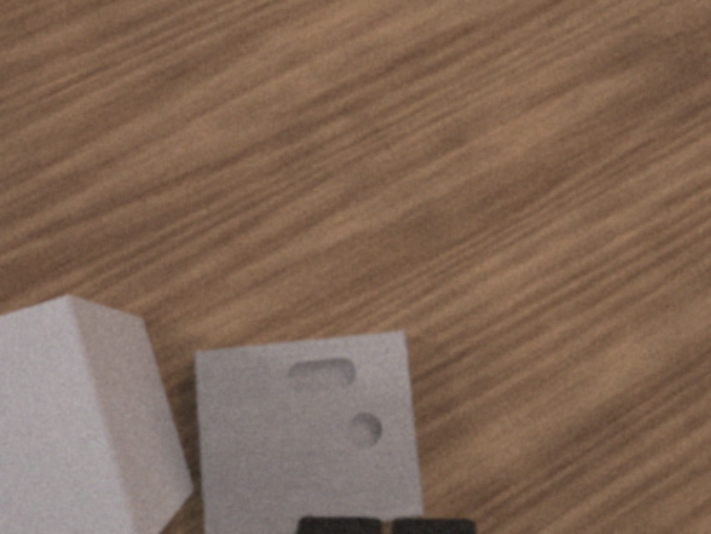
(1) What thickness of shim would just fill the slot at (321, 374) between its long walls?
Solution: 10 mm
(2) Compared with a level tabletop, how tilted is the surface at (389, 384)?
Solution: 0°
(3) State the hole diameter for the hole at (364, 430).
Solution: 12 mm
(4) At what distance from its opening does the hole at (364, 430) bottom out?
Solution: 5 mm
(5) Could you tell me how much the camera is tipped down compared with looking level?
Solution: 81°
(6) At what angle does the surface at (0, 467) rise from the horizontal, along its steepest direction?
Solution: 0°
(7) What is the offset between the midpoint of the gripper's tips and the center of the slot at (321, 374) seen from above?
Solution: 18 mm
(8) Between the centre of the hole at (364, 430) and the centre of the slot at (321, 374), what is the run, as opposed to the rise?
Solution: 24 mm
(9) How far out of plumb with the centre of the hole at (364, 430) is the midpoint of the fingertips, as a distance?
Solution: 13 mm
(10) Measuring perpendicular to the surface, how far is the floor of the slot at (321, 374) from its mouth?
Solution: 5 mm
